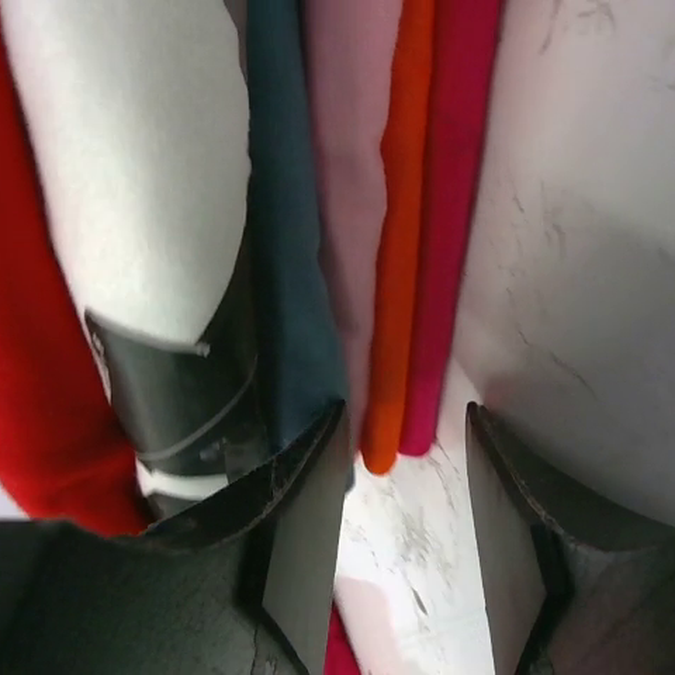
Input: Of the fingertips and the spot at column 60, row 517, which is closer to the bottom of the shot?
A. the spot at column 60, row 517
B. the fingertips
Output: A.
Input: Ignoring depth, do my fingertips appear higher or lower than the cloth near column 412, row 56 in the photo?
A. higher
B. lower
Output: B.
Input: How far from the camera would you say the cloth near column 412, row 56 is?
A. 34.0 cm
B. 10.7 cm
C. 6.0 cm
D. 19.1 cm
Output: B.
